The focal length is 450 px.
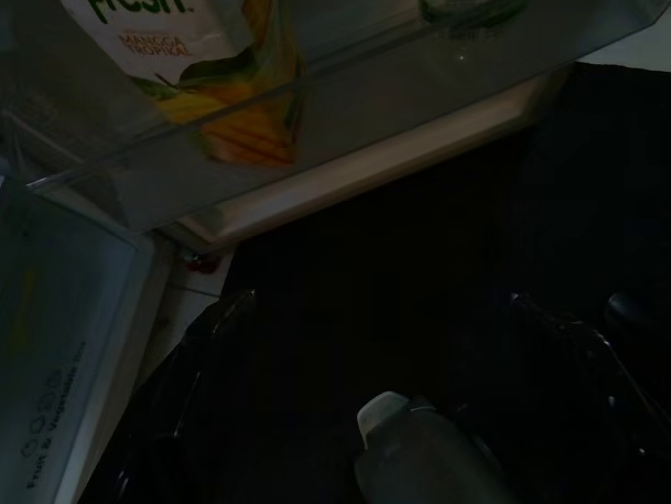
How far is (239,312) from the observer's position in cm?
9.6

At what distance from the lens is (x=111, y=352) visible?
373 millimetres

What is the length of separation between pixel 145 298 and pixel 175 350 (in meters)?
0.356

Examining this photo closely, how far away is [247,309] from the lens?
0.102m

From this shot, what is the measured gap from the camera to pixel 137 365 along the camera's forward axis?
0.397 meters

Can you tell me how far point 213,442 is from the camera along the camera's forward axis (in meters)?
0.078

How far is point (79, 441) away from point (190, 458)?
332 millimetres

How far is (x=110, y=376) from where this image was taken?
36.5cm

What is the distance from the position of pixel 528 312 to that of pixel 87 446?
0.345m

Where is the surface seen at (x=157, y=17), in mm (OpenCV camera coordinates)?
(-64, -84, 162)

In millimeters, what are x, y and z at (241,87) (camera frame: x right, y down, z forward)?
(-42, -73, 200)

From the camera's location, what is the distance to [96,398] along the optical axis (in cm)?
35.6

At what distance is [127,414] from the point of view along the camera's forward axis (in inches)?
2.77

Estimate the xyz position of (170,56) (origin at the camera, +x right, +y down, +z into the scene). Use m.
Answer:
(-0.066, -0.077, 0.179)

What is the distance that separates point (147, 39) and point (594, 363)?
0.595 feet

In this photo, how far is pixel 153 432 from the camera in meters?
0.067
